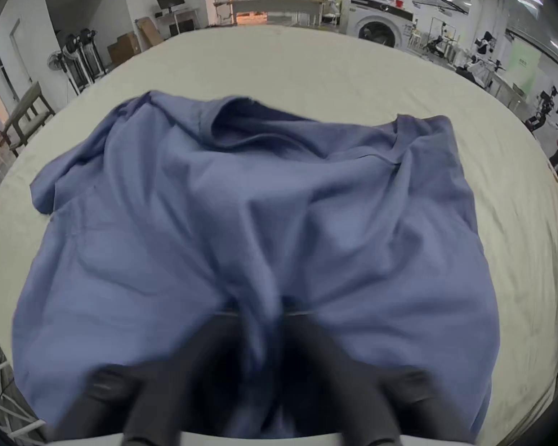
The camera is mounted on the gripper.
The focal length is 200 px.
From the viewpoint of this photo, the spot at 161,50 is 44.4 cm away.
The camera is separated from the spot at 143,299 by 14.7 cm.
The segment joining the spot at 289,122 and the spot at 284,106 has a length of 5.0 cm.
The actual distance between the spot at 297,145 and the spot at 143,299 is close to 20.7 cm.
